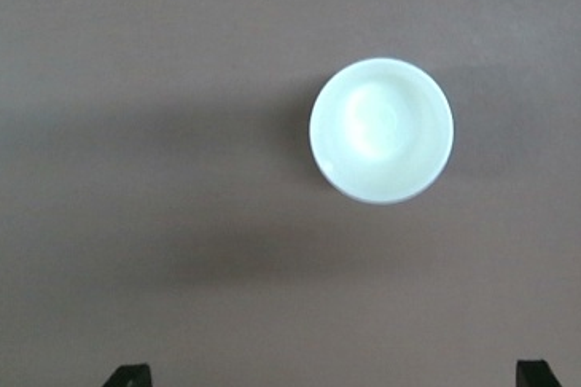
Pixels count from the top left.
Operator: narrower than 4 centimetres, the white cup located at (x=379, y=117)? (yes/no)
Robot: no
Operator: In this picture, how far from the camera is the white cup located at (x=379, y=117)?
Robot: 39.0 centimetres
